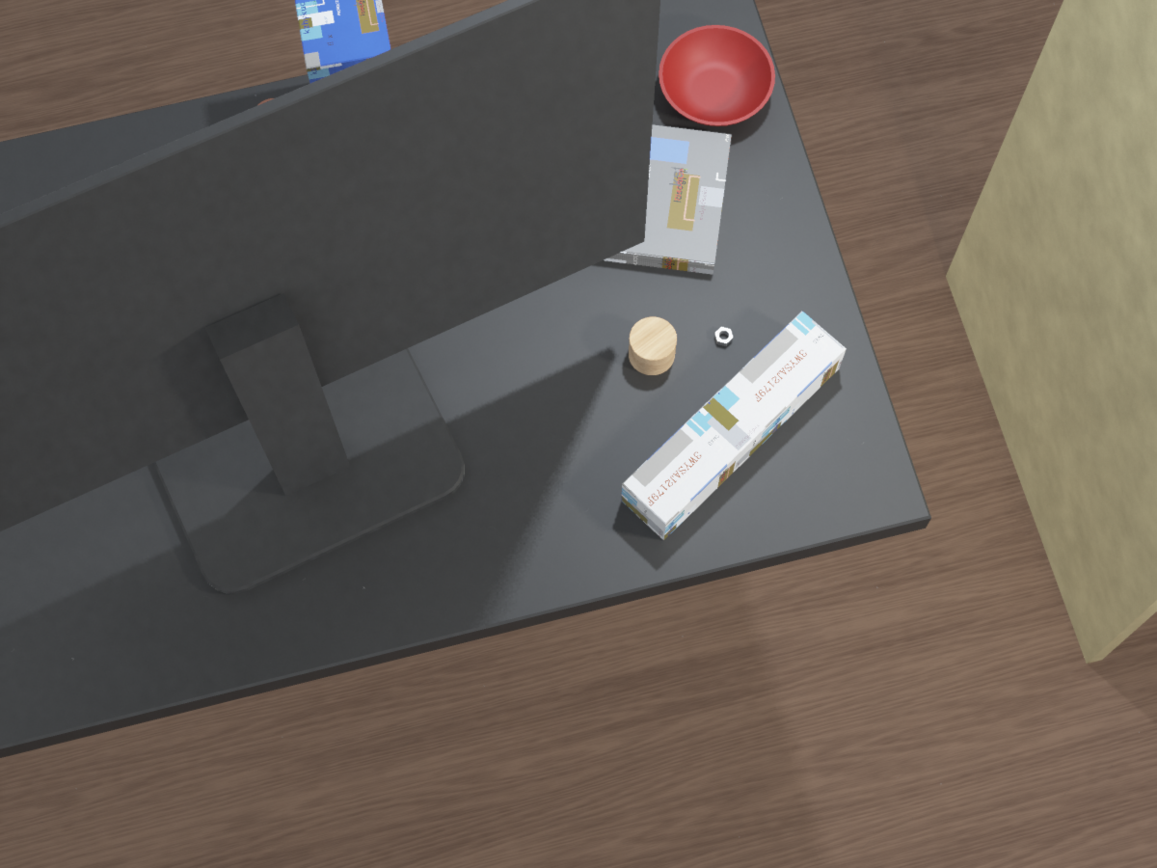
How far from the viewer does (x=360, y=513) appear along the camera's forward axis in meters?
1.394

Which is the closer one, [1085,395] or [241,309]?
[241,309]

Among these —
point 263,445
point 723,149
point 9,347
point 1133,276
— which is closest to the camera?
point 9,347

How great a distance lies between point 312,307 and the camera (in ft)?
3.946

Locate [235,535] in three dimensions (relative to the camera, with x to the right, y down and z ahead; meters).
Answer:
(-0.265, 0.079, 1.388)

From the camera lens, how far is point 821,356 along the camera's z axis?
140.5 cm

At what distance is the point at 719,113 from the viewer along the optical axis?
1526mm

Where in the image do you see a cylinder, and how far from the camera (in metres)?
(652,345), 1.420 metres

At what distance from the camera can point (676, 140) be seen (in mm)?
1499

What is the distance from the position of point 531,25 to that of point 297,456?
0.443 metres

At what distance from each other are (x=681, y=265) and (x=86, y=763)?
1.084 metres

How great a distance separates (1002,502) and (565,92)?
1.295m

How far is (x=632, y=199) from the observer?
1.287 m

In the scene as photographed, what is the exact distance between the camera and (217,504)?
139.7 cm

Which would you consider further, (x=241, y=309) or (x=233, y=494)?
(x=233, y=494)

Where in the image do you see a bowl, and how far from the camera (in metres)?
[716,75], 1.539 metres

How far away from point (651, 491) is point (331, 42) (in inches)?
16.43

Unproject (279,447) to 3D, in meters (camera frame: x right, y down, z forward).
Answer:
(-0.219, 0.010, 1.312)

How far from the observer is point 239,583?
4.508 feet
